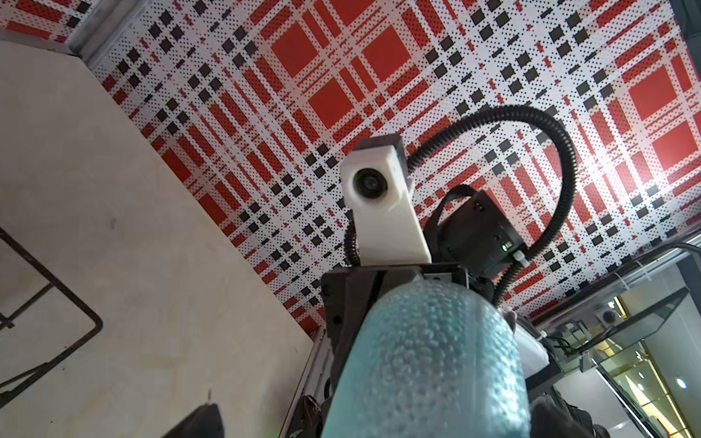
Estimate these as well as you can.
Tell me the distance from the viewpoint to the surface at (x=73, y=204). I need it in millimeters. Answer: 474
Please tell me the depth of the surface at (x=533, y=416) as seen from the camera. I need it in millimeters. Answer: 85
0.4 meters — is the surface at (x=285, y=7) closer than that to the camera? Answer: No.
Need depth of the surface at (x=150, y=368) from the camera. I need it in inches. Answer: 16.6
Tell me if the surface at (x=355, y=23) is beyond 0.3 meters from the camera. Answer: Yes.
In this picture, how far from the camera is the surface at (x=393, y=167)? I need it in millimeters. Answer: 186
